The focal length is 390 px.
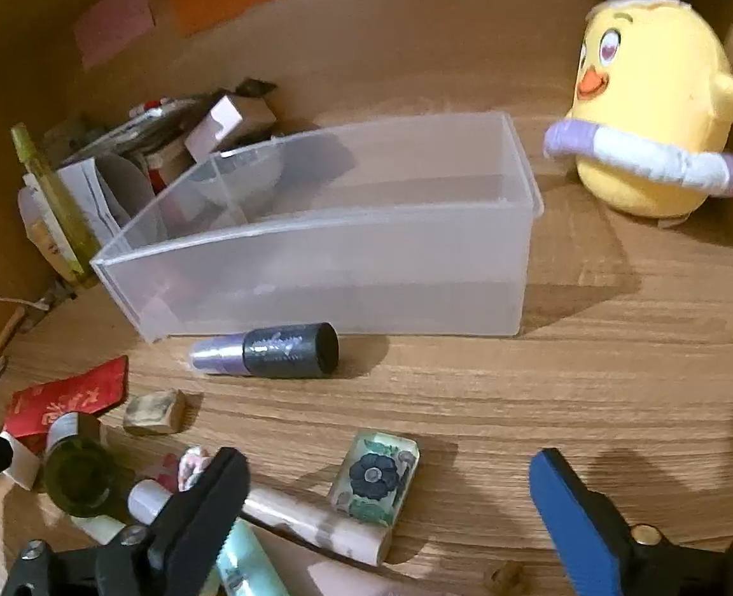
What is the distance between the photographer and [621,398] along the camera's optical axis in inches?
5.82

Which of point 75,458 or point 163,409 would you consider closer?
point 75,458

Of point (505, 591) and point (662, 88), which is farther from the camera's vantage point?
point (662, 88)

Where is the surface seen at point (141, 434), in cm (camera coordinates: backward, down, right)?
(-19.3, 7.5, -13.3)

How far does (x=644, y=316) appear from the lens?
180mm

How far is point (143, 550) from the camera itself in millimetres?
57

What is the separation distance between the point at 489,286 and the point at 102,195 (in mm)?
355

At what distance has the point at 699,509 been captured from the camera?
9.7 cm

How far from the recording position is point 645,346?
0.543 feet

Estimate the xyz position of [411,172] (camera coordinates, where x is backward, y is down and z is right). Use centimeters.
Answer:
(-30.6, -10.1, 3.5)

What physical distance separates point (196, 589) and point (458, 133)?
0.992 feet

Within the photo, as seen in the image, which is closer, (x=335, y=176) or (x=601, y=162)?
(x=601, y=162)

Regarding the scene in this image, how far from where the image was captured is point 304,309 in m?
0.212

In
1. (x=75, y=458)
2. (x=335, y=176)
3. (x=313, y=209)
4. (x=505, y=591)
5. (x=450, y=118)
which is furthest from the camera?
(x=313, y=209)

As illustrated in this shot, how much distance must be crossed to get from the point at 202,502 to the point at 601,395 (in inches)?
6.48

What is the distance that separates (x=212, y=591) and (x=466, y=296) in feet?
0.553

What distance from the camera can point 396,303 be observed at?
0.195 m

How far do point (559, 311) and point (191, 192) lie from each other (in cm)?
29.1

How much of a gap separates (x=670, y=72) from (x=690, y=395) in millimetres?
194

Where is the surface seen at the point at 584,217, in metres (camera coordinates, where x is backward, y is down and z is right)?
(-0.265, -0.067, 0.165)

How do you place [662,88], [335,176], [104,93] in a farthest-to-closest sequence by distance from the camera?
[104,93], [335,176], [662,88]

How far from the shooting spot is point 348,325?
21.4 centimetres

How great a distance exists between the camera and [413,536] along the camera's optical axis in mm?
127
